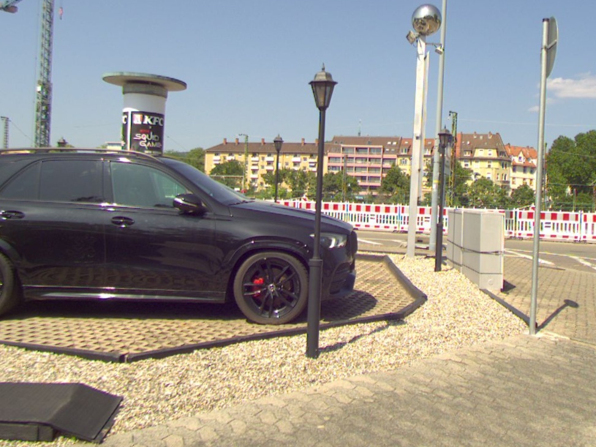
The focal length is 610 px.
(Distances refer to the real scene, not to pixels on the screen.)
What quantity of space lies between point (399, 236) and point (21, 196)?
16271mm

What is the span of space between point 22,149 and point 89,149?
73 cm

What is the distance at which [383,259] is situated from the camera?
11.4m

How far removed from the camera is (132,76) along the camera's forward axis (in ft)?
55.9

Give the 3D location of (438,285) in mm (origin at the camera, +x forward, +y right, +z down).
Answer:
(8597, 2013, 852)

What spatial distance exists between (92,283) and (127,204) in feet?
2.93

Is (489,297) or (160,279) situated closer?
(160,279)

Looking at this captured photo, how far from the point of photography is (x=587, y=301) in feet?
26.6

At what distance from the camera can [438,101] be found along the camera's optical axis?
49.4 feet

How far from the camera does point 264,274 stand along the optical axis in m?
6.32

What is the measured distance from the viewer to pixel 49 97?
2808 inches

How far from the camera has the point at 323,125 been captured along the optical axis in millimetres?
4899

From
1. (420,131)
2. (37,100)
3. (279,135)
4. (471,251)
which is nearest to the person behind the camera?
(471,251)

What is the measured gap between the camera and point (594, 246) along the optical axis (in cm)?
1859

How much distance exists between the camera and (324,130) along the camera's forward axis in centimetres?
486

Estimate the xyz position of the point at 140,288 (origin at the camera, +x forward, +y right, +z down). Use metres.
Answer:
(6.40, -1.61, 0.64)

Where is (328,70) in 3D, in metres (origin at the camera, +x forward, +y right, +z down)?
(4.86, 0.25, -1.19)

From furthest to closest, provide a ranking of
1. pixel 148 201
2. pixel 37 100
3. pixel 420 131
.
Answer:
pixel 37 100 > pixel 420 131 > pixel 148 201

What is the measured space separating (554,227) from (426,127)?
13882 mm

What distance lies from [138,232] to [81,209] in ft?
1.98

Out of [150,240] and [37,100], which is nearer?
[150,240]

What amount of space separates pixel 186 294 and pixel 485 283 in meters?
4.37
